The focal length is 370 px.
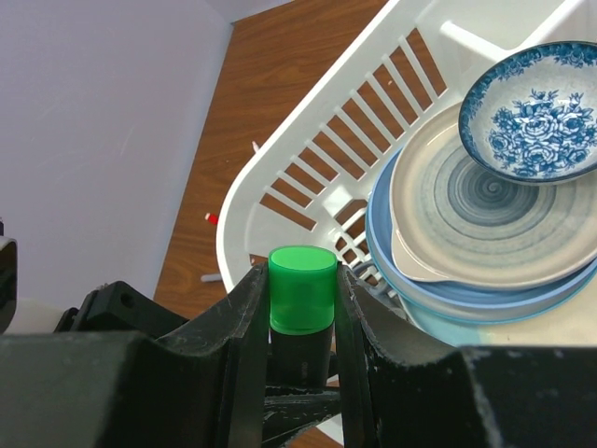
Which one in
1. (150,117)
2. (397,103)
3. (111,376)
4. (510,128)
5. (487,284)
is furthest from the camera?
(150,117)

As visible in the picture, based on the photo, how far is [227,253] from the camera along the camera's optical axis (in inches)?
14.30

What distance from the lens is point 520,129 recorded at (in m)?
0.320

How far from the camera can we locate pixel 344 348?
0.094m

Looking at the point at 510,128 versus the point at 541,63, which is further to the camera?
the point at 510,128

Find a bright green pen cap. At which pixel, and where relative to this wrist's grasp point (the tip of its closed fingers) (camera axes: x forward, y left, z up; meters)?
(303, 285), offset (-0.016, -0.001, -0.002)

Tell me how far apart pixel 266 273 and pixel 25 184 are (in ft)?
1.903

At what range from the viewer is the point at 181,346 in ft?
0.234

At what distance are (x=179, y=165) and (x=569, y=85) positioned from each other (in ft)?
2.098

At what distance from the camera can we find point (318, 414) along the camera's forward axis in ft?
0.579

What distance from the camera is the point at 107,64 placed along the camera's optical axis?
61.3cm

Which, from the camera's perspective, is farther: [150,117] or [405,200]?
[150,117]

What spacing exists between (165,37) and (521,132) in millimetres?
649

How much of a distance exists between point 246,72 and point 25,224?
45.2 cm

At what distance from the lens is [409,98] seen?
0.400 m

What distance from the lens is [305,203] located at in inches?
18.83

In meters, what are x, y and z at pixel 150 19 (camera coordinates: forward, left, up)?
(0.662, 0.283, 0.384)

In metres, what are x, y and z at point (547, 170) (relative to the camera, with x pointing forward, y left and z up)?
(0.295, -0.196, 0.048)

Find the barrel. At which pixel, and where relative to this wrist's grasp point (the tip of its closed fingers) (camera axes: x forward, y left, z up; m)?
(300, 359), offset (0.011, 0.001, -0.039)
